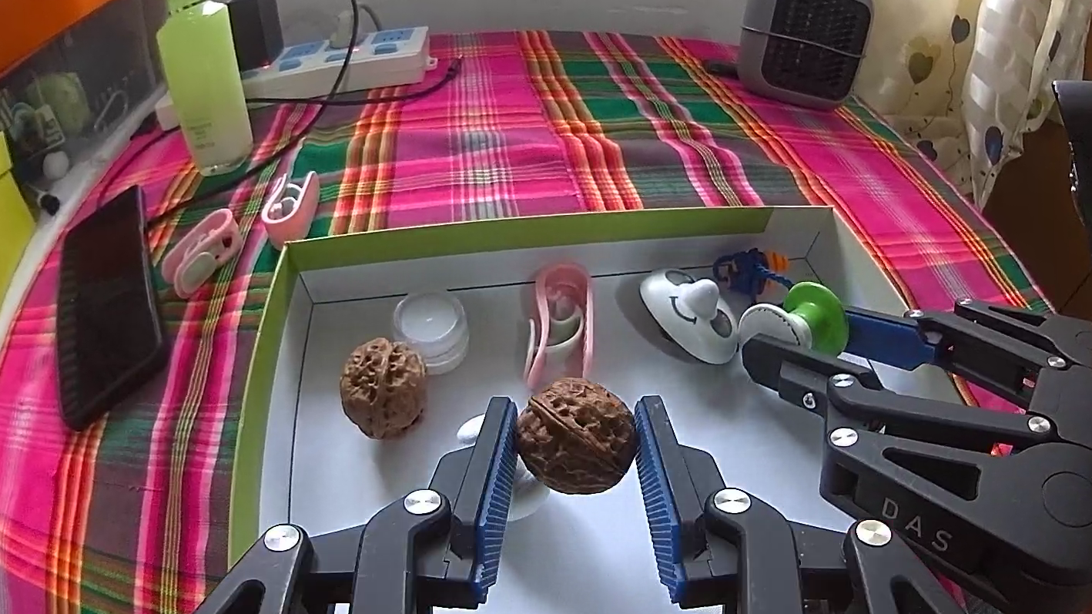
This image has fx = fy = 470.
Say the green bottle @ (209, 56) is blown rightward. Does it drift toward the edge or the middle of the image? the middle
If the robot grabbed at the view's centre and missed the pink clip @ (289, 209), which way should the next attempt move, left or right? left
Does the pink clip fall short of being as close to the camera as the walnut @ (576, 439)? yes
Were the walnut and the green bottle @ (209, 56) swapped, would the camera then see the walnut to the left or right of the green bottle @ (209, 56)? left
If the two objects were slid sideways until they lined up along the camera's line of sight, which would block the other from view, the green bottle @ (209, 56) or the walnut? the walnut
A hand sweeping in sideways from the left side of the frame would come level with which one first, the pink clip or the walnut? the pink clip
